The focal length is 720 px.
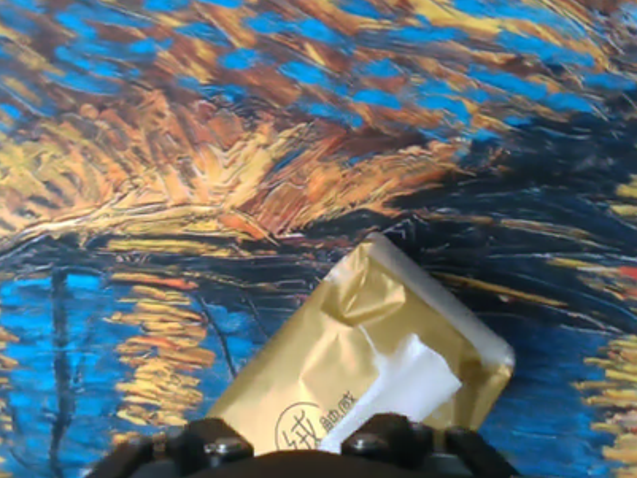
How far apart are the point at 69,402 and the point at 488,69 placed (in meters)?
0.279

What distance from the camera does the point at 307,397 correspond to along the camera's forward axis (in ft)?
0.995

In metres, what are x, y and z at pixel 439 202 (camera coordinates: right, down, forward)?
(0.057, -0.017, 0.338)

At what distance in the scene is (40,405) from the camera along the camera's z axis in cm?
39.8

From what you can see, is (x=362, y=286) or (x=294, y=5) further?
(x=294, y=5)

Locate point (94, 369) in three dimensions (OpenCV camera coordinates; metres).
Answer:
(-0.121, 0.070, 0.388)

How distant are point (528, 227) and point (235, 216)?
14.1 centimetres

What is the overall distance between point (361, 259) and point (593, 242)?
0.107 metres

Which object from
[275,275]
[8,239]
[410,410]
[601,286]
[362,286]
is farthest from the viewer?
[8,239]

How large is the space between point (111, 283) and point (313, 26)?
0.555 ft

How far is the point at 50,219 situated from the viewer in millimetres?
382

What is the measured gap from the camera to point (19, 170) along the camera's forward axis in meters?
0.381

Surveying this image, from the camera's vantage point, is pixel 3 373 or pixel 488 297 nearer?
pixel 488 297

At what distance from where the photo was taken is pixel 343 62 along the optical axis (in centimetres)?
33.9

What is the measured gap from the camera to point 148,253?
0.372 metres

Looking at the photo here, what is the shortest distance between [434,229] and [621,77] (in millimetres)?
105

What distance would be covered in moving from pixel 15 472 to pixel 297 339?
207mm

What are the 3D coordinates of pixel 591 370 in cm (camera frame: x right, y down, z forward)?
(12.6, 6.1, 33.5)

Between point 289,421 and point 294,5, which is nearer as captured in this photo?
point 289,421

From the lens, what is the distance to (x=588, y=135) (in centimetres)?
31.9

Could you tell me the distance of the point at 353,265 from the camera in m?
0.309

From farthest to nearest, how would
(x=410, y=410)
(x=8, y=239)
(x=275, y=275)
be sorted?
(x=8, y=239) > (x=275, y=275) > (x=410, y=410)

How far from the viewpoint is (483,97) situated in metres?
0.327
